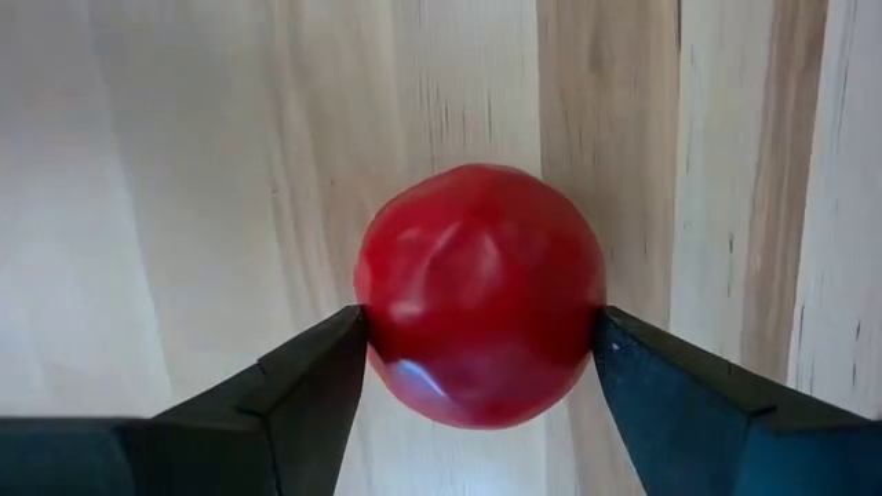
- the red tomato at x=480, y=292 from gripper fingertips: 0.7 inches
